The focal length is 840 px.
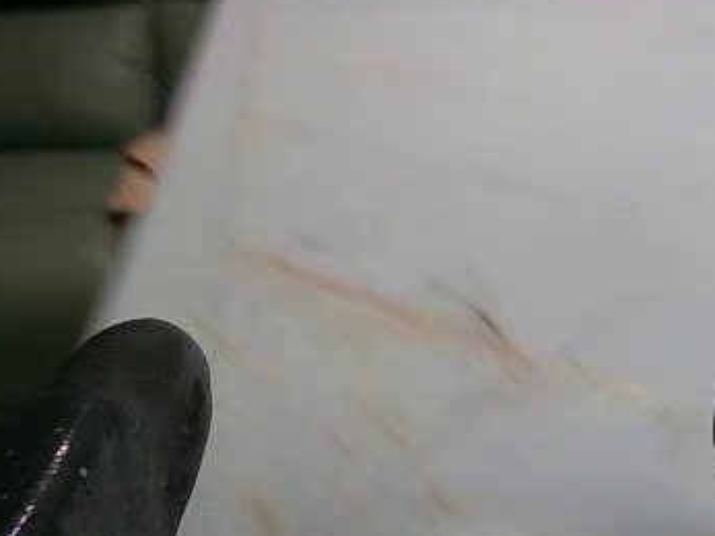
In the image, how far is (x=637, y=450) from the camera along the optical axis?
0.211m

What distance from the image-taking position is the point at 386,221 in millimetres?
330

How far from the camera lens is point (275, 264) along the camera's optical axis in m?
0.298

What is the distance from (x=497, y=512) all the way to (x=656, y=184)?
22.1cm

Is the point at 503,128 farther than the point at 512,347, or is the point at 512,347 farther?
the point at 503,128

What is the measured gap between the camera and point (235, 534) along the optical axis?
187 millimetres

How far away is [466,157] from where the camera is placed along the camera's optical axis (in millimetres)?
393

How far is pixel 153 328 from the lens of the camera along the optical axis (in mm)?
101

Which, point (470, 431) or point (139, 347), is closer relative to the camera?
point (139, 347)

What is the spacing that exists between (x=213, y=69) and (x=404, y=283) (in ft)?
0.947

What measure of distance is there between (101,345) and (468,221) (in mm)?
249

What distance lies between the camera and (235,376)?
0.786 ft

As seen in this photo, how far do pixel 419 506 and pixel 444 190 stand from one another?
7.37 inches

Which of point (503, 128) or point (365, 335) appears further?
point (503, 128)

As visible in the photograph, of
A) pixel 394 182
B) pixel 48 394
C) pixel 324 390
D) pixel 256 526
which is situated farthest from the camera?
pixel 394 182

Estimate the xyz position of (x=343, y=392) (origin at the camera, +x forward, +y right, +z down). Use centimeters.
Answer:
(23.3, -0.4, 3.5)

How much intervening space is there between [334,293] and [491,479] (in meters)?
0.098

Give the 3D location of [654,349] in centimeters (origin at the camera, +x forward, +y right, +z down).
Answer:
(25.1, 9.1, 2.5)

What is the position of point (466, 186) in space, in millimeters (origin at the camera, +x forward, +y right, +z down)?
(363, 48, -35)

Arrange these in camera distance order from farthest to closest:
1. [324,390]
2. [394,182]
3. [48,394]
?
[394,182] > [324,390] > [48,394]

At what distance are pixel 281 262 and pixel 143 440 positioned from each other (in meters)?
0.220

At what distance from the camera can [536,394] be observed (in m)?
0.232

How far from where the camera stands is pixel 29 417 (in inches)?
2.96
